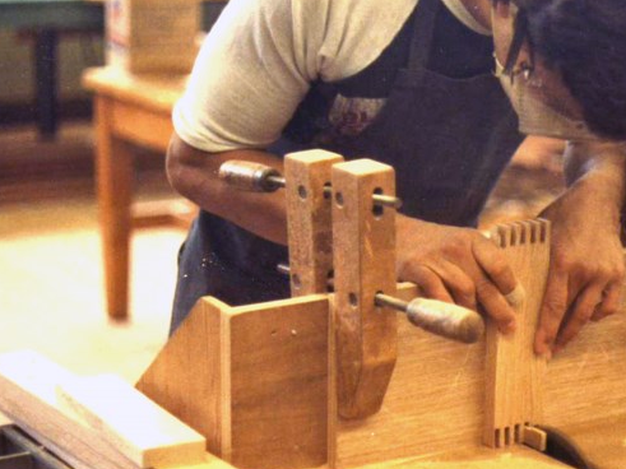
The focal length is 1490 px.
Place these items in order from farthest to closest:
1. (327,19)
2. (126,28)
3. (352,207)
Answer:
(126,28) → (327,19) → (352,207)

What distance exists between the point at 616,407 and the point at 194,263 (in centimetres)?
59

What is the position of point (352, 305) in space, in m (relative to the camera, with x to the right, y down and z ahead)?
(0.03, 0.06, 1.28)

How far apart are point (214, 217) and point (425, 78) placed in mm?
326

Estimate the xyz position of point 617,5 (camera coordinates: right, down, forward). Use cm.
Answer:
(27, -20, 129)

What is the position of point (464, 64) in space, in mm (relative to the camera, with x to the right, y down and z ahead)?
(173, -194, 1697)

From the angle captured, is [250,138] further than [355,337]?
Yes

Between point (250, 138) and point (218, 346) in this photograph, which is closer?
point (218, 346)

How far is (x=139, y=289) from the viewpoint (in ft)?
14.7

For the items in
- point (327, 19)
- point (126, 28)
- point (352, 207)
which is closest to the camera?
point (352, 207)

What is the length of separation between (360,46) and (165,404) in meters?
0.48

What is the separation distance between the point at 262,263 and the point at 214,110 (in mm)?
262

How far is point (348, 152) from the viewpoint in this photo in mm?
1731

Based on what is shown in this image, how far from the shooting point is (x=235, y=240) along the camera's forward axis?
71.8 inches

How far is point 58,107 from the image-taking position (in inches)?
261

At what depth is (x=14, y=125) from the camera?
663cm

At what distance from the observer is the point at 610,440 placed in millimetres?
1431

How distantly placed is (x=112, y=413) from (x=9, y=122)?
5456 millimetres

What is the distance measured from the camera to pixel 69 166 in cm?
602

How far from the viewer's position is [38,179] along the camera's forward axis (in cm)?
583

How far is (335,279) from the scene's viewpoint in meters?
1.29

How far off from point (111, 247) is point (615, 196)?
8.93 ft

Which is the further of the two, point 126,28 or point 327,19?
point 126,28
